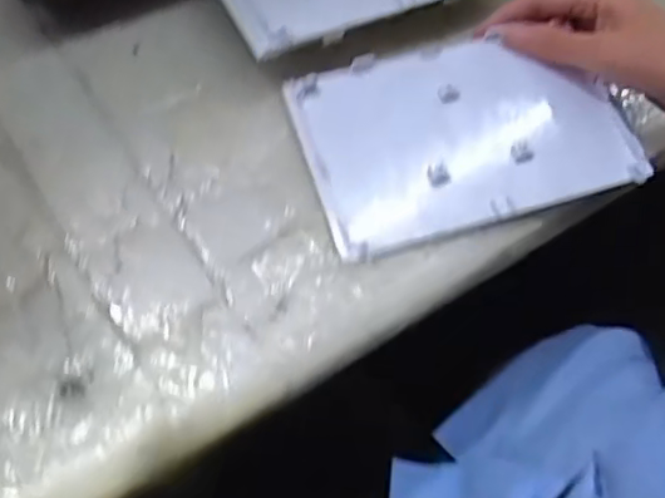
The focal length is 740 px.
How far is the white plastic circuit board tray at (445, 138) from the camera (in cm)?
45.4
